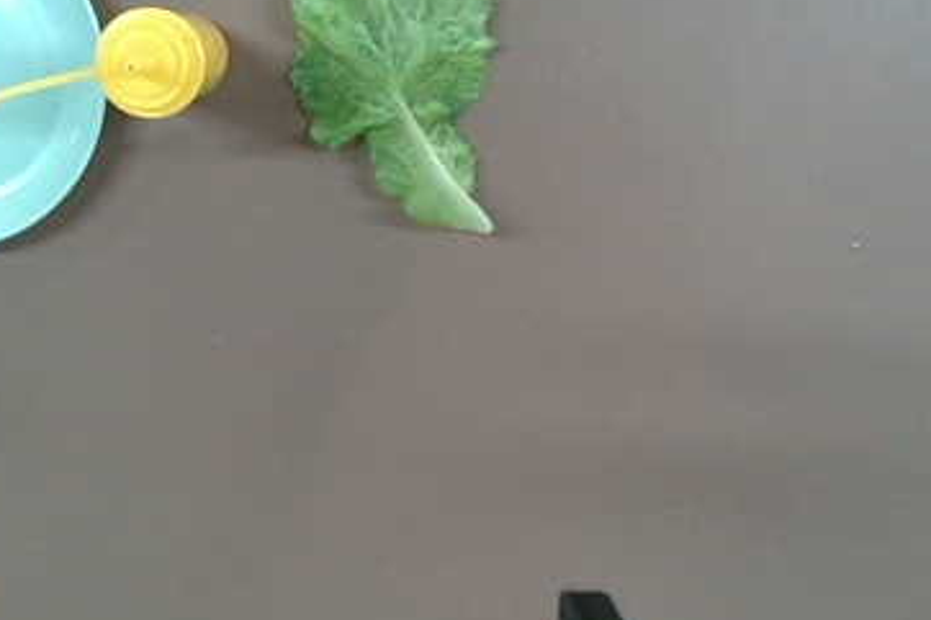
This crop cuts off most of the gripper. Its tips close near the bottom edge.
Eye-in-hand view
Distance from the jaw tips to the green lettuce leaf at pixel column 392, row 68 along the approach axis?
~39.6 centimetres

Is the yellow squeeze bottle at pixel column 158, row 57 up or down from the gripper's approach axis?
up

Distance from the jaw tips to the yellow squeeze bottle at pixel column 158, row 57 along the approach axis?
~27.1 centimetres

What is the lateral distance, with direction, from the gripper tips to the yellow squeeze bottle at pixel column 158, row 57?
left by 6.4 centimetres

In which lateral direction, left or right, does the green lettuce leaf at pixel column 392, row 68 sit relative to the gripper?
right

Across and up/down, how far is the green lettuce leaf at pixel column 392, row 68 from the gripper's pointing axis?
right by 4.3 centimetres, then up by 11.5 centimetres

